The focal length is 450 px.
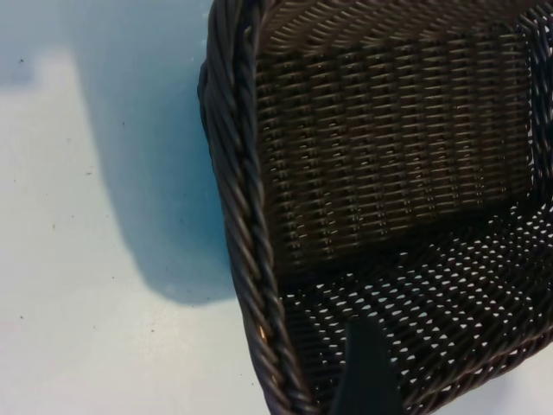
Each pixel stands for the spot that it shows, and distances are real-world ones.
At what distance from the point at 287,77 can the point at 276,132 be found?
25 mm

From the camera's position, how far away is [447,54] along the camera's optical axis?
22.6 cm

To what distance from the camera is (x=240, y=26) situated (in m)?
0.12

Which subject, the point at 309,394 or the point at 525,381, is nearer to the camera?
the point at 309,394

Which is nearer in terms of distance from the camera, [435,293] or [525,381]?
[435,293]

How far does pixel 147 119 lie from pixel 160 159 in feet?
0.06

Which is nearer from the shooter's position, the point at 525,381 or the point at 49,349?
the point at 49,349

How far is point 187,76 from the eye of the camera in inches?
7.54

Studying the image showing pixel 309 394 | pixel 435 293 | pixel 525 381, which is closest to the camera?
pixel 309 394

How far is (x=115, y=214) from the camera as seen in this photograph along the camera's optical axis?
188 mm

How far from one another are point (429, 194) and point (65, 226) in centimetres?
17.4

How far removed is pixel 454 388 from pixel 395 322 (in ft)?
0.11

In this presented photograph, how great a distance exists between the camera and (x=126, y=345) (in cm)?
19.8

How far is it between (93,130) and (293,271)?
106 mm

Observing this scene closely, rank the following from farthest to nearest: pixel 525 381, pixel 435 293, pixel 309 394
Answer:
pixel 525 381
pixel 435 293
pixel 309 394

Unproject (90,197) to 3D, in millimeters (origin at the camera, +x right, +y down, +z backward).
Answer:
(-78, 0, -183)

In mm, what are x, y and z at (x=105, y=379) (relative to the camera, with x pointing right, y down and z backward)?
(-77, 80, -196)

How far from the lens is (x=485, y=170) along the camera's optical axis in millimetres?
247

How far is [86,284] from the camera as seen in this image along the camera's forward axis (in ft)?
0.61

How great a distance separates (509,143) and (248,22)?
0.19m

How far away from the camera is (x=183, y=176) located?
19.7 centimetres

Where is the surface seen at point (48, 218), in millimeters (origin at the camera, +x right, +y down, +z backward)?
(-92, 9, -177)

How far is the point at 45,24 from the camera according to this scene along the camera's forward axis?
0.549ft
